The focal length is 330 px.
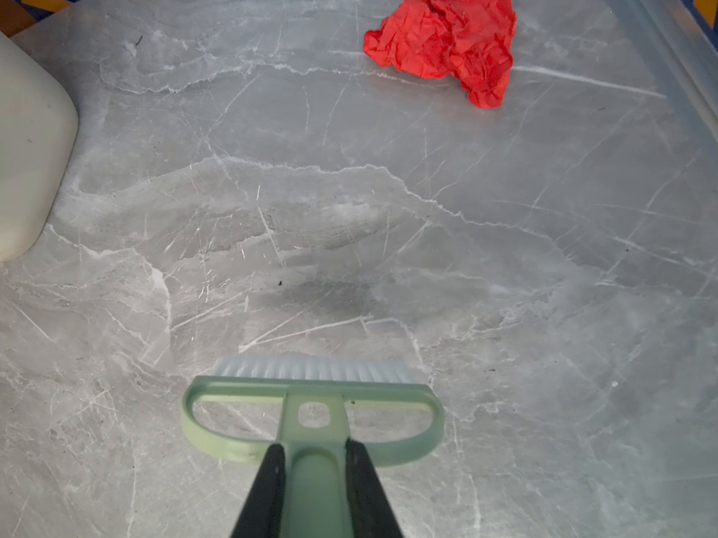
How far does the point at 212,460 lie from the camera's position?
22.0 centimetres

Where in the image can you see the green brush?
(312, 409)

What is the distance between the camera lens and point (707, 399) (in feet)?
0.668

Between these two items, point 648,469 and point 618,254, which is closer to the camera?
point 648,469

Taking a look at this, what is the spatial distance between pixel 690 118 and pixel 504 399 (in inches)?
7.89

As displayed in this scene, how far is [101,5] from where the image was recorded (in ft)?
1.083

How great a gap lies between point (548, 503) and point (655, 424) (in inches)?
2.73

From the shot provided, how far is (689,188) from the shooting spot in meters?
0.228

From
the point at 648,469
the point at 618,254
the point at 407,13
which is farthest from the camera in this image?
the point at 407,13

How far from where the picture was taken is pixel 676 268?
0.718 ft

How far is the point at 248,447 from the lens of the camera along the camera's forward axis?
0.320 ft

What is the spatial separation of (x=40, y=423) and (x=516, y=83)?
44.1cm

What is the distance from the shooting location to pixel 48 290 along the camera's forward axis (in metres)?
0.263

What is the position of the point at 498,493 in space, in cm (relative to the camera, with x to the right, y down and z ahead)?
(7.7, 11.9, 20.2)

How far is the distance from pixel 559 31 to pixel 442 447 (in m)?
0.280

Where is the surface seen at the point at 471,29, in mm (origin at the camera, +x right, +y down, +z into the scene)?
(73, -150, 236)

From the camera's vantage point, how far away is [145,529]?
21.5cm

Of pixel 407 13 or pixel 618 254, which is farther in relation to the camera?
pixel 407 13
